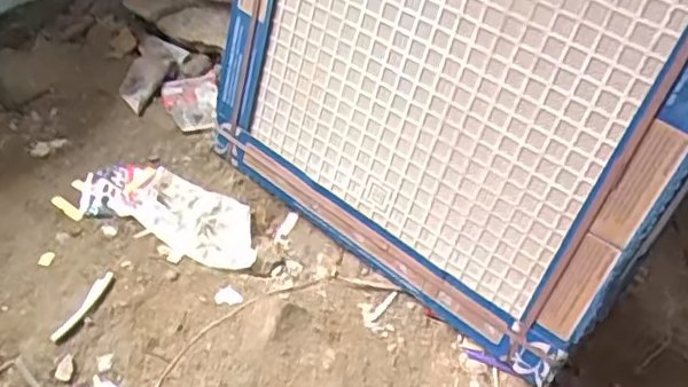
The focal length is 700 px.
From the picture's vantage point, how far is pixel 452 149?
0.813m

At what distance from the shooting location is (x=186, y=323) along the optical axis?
0.906 metres

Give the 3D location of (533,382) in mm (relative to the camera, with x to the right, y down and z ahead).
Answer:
(235, 235, 865)

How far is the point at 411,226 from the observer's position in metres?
0.896

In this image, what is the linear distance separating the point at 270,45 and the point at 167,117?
0.267 meters

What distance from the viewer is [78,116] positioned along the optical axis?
1132mm

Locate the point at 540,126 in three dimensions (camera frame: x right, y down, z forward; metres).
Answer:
(0.211, -0.072, 0.748)

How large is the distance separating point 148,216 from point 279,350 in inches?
11.58

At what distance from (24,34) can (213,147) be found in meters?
0.426

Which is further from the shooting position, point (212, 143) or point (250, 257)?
point (212, 143)

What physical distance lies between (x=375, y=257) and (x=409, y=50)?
29.1 centimetres

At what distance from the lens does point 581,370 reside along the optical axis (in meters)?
0.907

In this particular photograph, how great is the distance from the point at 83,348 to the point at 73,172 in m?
0.289

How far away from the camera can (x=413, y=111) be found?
83.0cm

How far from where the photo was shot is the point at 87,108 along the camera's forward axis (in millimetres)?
1138

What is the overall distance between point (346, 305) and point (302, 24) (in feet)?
1.215

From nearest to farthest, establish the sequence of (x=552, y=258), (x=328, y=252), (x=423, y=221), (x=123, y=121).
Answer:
(x=552, y=258) → (x=423, y=221) → (x=328, y=252) → (x=123, y=121)

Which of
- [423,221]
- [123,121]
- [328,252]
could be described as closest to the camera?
[423,221]

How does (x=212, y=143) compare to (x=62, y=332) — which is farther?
(x=212, y=143)

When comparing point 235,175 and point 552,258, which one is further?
point 235,175

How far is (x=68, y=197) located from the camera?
3.372 ft

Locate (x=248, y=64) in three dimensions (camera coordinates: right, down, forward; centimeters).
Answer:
(-13.2, -17.8, 96.3)

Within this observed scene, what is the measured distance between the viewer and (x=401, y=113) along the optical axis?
84.2cm
